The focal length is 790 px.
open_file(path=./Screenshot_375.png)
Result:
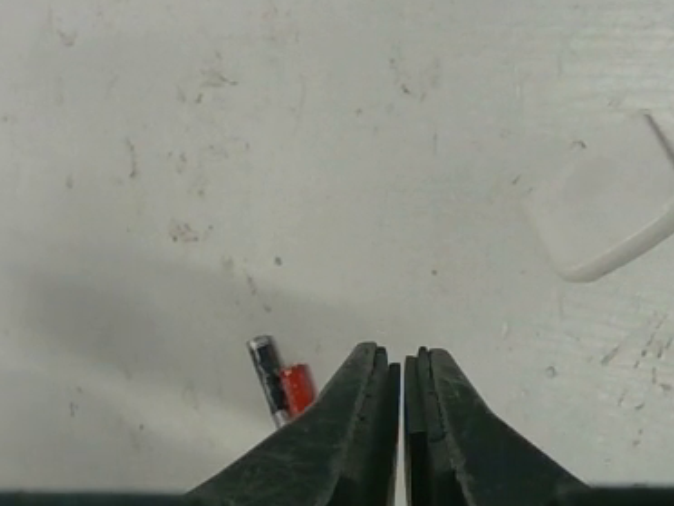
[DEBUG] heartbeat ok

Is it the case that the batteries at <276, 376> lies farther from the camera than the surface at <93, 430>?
No

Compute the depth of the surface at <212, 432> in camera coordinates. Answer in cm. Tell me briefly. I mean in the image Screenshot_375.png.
Depth: 38.2 centimeters.

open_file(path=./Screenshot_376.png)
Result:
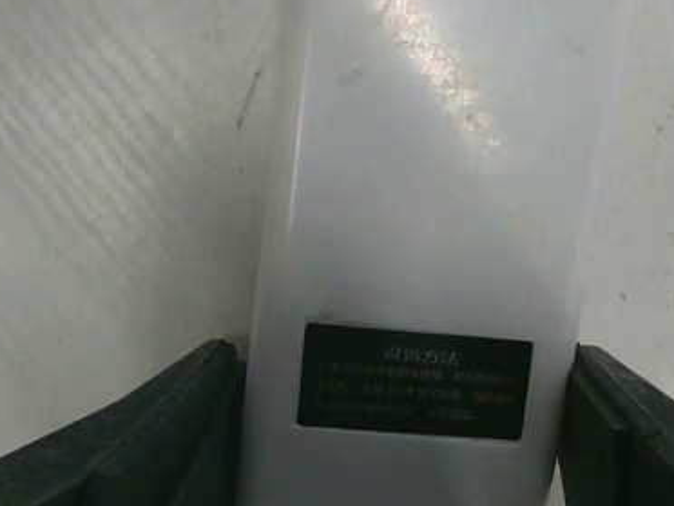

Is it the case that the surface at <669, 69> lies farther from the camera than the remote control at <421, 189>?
Yes

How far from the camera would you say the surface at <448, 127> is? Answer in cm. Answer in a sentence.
That's 12.0 centimeters.

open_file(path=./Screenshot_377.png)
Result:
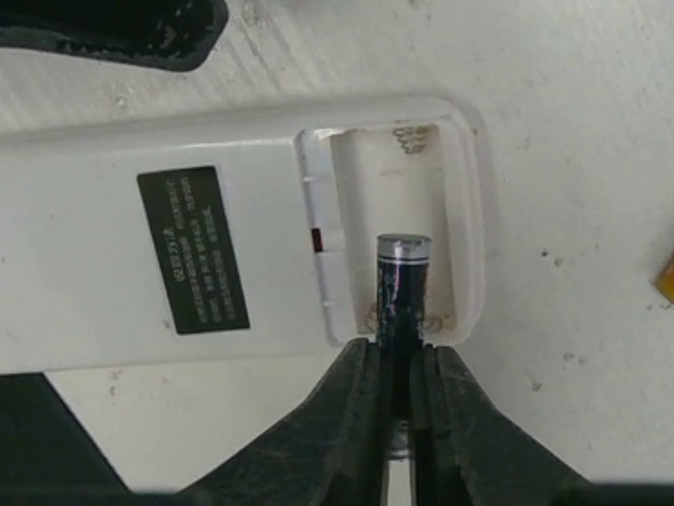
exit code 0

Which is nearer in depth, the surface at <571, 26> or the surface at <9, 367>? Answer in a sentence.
The nearer one is the surface at <571, 26>.

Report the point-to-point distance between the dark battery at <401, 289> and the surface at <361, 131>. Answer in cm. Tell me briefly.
Estimated: 4.0 centimeters.

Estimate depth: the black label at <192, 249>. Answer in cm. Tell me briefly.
17.0 centimeters from the camera.

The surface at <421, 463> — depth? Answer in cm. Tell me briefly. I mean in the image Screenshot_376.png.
Roughly 12.7 centimeters.

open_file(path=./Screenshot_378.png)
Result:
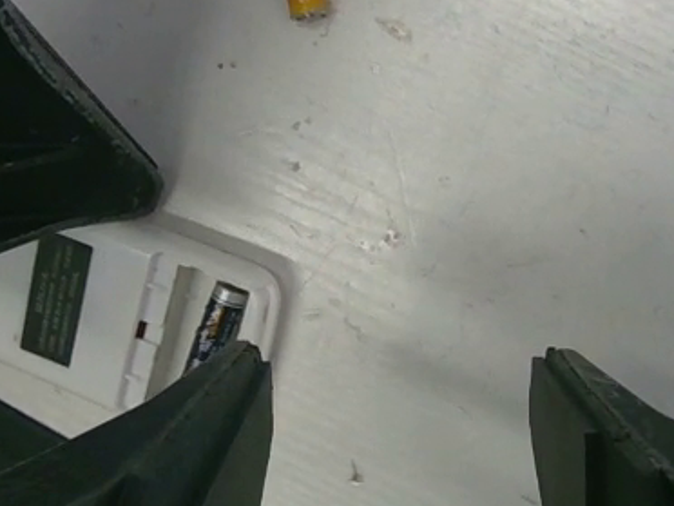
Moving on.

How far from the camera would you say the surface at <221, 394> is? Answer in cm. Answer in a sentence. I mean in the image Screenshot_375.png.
The depth is 37.4 centimeters.

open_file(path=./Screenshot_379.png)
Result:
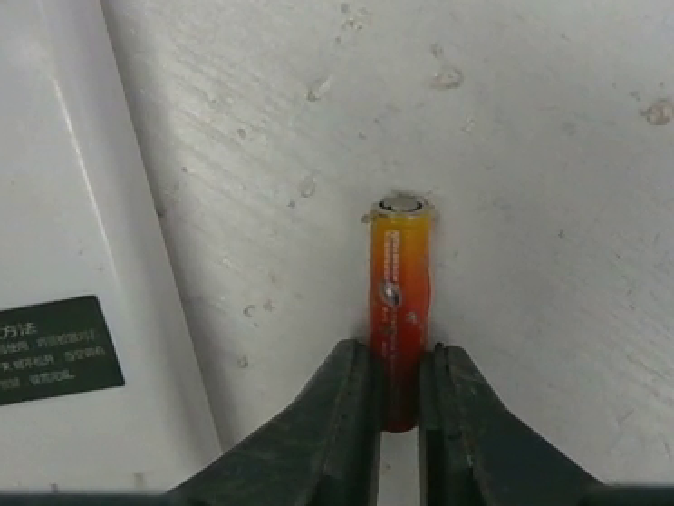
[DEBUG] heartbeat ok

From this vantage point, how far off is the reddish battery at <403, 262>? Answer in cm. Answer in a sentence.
It's roughly 13.5 centimeters from the lens.

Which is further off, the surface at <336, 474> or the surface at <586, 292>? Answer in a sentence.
The surface at <586, 292> is further.

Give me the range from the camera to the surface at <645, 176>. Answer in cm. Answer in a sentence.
It's 13.4 centimeters away.

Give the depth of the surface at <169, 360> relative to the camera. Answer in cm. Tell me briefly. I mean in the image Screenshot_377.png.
18.1 centimeters or so.

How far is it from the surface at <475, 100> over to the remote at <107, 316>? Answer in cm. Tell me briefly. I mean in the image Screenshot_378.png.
Best guess: 11.6 centimeters.

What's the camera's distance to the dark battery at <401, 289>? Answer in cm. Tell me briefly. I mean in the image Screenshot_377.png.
14.0 centimeters from the camera.

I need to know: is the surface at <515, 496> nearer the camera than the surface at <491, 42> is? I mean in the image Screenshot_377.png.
Yes

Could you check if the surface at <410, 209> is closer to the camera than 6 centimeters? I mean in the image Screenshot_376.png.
No

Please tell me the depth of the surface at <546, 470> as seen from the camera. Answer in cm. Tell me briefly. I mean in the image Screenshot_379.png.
Looks like 8.3 centimeters.

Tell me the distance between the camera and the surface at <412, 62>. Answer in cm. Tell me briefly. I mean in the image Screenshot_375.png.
Maybe 28.3 centimeters.

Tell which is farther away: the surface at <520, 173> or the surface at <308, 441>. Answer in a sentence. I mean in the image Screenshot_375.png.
It's the surface at <520, 173>.

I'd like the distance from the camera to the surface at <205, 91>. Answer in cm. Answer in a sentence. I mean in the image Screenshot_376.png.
The surface at <205, 91> sits about 14.6 centimeters away.

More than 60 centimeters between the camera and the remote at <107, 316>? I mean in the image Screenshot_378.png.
No

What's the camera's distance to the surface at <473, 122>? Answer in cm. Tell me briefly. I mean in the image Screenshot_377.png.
Depth: 16.5 centimeters.

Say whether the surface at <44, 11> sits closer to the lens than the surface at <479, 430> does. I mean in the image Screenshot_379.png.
No

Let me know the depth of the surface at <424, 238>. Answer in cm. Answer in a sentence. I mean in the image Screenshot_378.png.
That's 21.2 centimeters.

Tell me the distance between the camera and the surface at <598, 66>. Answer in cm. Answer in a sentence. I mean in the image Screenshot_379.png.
I'd say 12.9 centimeters.

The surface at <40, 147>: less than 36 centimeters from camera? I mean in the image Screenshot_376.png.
Yes

